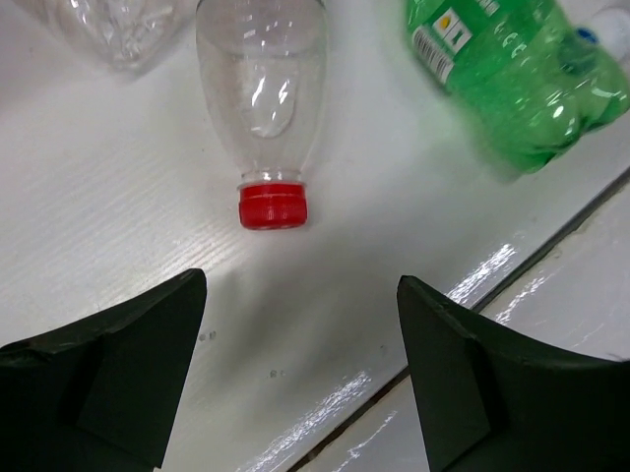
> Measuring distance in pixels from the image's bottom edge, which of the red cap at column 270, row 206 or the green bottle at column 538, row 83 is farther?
The green bottle
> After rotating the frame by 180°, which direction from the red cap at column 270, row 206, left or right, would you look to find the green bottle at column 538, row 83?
Left
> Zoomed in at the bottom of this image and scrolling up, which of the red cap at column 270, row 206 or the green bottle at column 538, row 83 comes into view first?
The red cap
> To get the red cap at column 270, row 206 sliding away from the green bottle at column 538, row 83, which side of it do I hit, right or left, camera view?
Right
